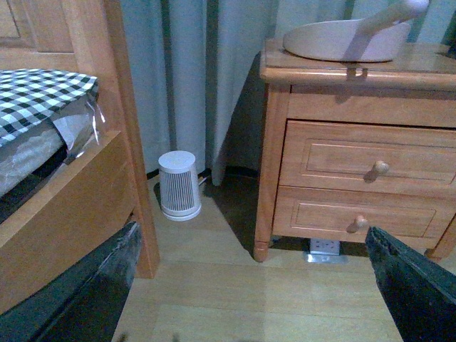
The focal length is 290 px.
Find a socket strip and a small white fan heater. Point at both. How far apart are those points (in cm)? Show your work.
Socket strip: pixel (325, 248), depth ~ 78.3 cm
Small white fan heater: pixel (179, 186), depth ~ 84.5 cm
Offset across the image ~ 44.6 cm
Depth offset = 84.5 - 78.3 = 6.2 cm
Distance = sqrt(offset across the image**2 + depth offset**2) = sqrt(44.6**2 + 6.2**2) = 45.0 cm
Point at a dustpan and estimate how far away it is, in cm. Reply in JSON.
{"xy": [343, 39], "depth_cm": 48.6}
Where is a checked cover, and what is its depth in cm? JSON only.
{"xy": [39, 93], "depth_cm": 34.5}
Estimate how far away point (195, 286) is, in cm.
70.8
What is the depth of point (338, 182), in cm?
58.4
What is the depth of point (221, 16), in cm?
74.4
